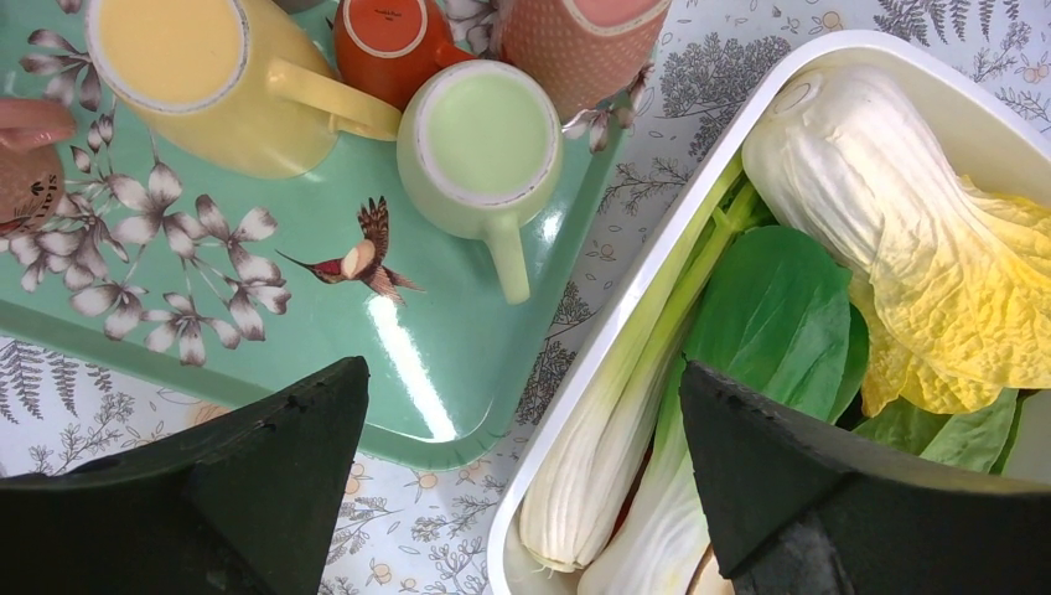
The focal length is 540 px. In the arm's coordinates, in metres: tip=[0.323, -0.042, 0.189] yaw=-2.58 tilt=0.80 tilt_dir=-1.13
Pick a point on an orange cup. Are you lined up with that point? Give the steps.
Orange cup: pixel (384, 37)
Going straight down, the gripper lands at: (487, 311)
Gap right in the image: about -0.051 m
Gap up in the image: about 0.134 m
Image right, in the arm's axes = (cos(yaw), sin(yaw)) = (cos(-2.58), sin(-2.58)) = (-0.846, -0.533)
Image up, in the arm's axes = (-sin(yaw), cos(yaw)) = (0.533, -0.846)
Move = gap right * image right + gap up * image up = -0.051 * (-0.846, -0.533) + 0.134 * (0.533, -0.846) = (0.115, -0.086) m
New position = tip + move = (0.323, -0.042) + (0.115, -0.086) = (0.438, -0.128) m
Length of the move = sqrt(0.115^2 + (-0.086)^2) = 0.144 m
Lined up (within 0.02 m)? 0.144 >= 0.02, so no
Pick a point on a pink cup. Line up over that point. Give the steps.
Pink cup: pixel (576, 44)
Going straight down, the gripper lands at: (487, 311)
Gap right in the image: about 0.032 m
Gap up in the image: about 0.120 m
Image right, in the arm's axes = (cos(yaw), sin(yaw)) = (cos(-2.58), sin(-2.58)) = (-0.846, -0.533)
Image up, in the arm's axes = (-sin(yaw), cos(yaw)) = (0.533, -0.846)
Move = gap right * image right + gap up * image up = 0.032 * (-0.846, -0.533) + 0.120 * (0.533, -0.846) = (0.037, -0.119) m
New position = tip + move = (0.323, -0.042) + (0.037, -0.119) = (0.360, -0.161) m
Length of the move = sqrt(0.037^2 + (-0.119)^2) = 0.125 m
Lined up already (within 0.02 m)? 0.125 >= 0.02, so no
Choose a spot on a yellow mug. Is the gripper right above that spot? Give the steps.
Yellow mug: pixel (186, 74)
Going straight down, the gripper lands at: (487, 311)
Gap right in the image: about -0.116 m
Gap up in the image: about 0.098 m
Image right, in the arm's axes = (cos(yaw), sin(yaw)) = (cos(-2.58), sin(-2.58)) = (-0.846, -0.533)
Image up, in the arm's axes = (-sin(yaw), cos(yaw)) = (0.533, -0.846)
Move = gap right * image right + gap up * image up = -0.116 * (-0.846, -0.533) + 0.098 * (0.533, -0.846) = (0.150, -0.021) m
New position = tip + move = (0.323, -0.042) + (0.150, -0.021) = (0.473, -0.063) m
Length of the move = sqrt(0.150^2 + (-0.021)^2) = 0.151 m
Lined up (within 0.02 m)? 0.151 >= 0.02, so no
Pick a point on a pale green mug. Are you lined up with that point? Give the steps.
Pale green mug: pixel (483, 144)
Going straight down, the gripper lands at: (487, 311)
Gap right in the image: about -0.007 m
Gap up in the image: about 0.077 m
Image right, in the arm's axes = (cos(yaw), sin(yaw)) = (cos(-2.58), sin(-2.58)) = (-0.846, -0.533)
Image up, in the arm's axes = (-sin(yaw), cos(yaw)) = (0.533, -0.846)
Move = gap right * image right + gap up * image up = -0.007 * (-0.846, -0.533) + 0.077 * (0.533, -0.846) = (0.047, -0.061) m
New position = tip + move = (0.323, -0.042) + (0.047, -0.061) = (0.370, -0.103) m
Length of the move = sqrt(0.047^2 + (-0.061)^2) = 0.077 m
Lined up (within 0.02 m)? 0.077 >= 0.02, so no
